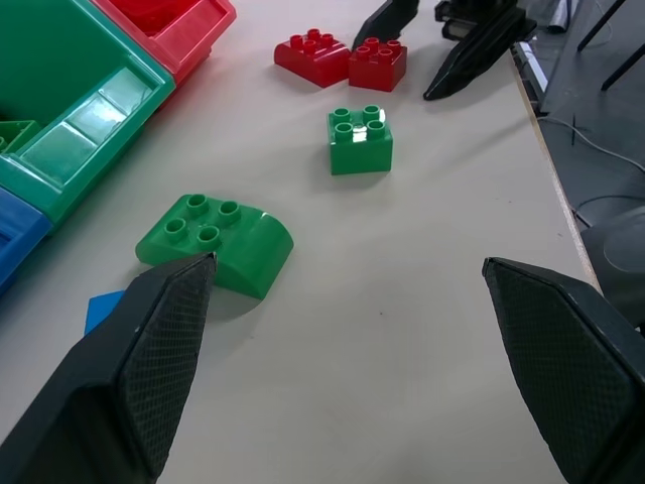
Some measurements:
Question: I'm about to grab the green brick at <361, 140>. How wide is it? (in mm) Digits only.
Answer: 31

